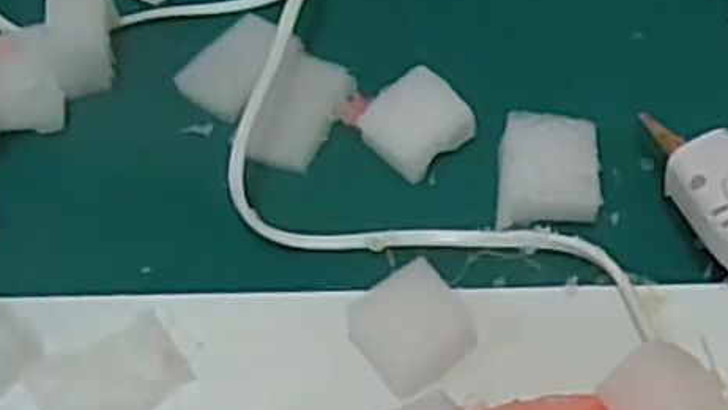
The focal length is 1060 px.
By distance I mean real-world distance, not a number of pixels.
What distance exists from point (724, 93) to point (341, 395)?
18.1 centimetres

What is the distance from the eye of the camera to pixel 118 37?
16.80 inches

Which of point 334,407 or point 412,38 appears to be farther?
point 412,38

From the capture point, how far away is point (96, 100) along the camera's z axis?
411 mm

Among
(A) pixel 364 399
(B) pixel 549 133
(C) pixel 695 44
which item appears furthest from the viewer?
(C) pixel 695 44

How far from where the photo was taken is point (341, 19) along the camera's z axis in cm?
42.2

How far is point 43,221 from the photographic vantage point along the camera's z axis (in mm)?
375

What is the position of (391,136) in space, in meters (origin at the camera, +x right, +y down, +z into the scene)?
(0.010, -0.024, 0.375)

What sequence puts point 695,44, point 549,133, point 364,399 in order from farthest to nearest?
1. point 695,44
2. point 549,133
3. point 364,399

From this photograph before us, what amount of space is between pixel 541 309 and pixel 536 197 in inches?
1.65

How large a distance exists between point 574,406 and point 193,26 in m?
0.278

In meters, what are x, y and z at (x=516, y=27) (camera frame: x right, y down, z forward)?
(0.061, -0.071, 0.418)

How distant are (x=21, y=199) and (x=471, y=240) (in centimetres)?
16.1

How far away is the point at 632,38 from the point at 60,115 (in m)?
0.221

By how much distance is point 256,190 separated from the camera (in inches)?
14.74

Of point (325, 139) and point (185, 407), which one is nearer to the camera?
point (185, 407)

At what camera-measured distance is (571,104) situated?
389 millimetres

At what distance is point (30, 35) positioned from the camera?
40.5 cm

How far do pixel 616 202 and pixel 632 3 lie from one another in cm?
10.2

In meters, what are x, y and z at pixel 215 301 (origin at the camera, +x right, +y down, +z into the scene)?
(-0.048, 0.031, 0.348)

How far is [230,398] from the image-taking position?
32.6cm

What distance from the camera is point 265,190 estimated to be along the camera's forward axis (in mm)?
375

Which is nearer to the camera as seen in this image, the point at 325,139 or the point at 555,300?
the point at 555,300
